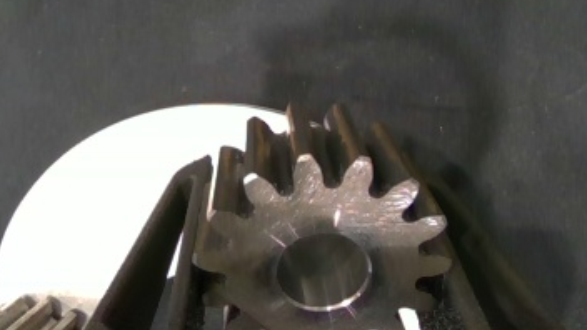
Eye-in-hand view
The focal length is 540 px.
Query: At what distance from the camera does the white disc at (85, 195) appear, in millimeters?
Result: 143 millimeters
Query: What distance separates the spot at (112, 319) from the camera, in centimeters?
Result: 7.7 centimeters
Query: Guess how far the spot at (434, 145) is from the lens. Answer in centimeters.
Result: 14.0 centimeters
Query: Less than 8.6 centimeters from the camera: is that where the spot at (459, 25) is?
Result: no
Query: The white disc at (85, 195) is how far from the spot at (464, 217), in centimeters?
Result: 9.7 centimeters
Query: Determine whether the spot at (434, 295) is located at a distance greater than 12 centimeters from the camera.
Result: no
